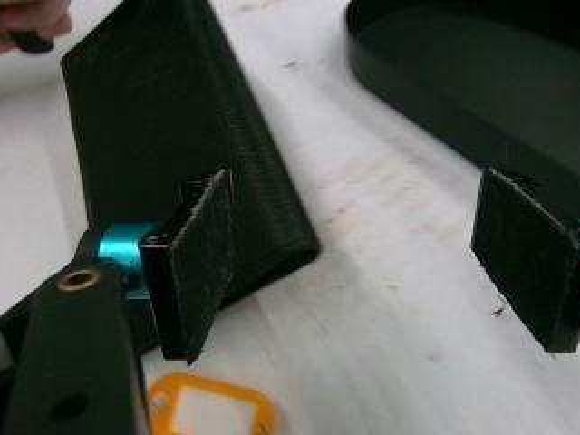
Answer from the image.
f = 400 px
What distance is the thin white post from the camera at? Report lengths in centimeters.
Thin white post not visible.

